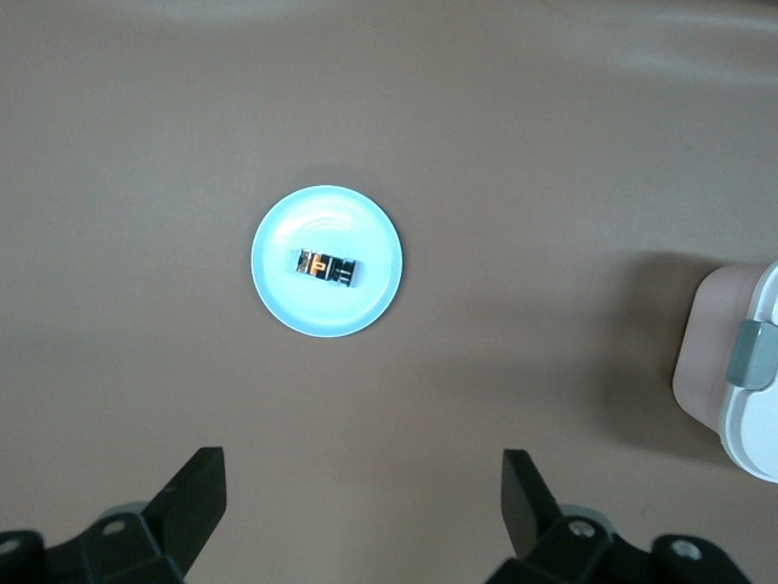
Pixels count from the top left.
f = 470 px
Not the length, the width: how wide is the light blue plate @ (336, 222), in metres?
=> 0.185 m
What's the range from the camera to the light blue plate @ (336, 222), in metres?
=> 0.583 m
